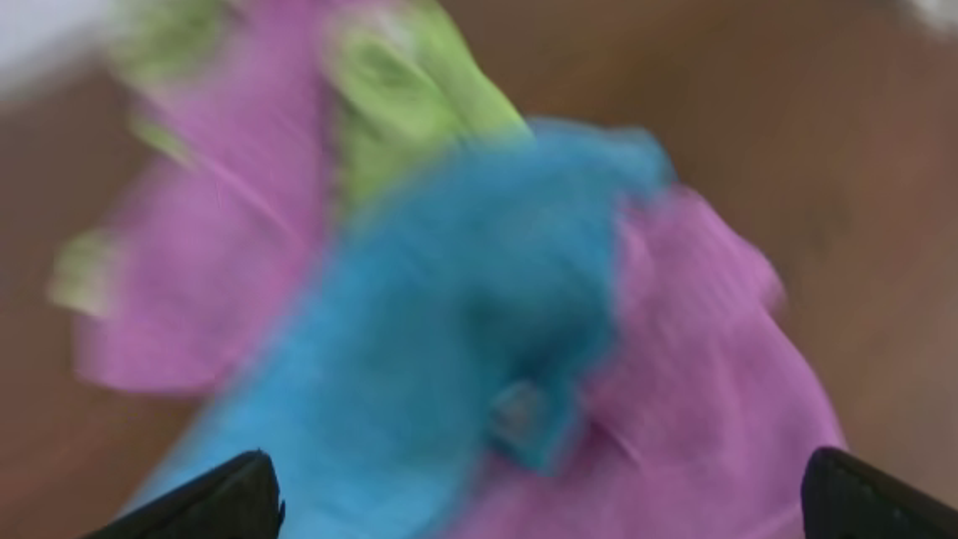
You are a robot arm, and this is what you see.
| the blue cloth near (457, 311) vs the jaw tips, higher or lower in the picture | higher |
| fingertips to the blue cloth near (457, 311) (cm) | 15 |
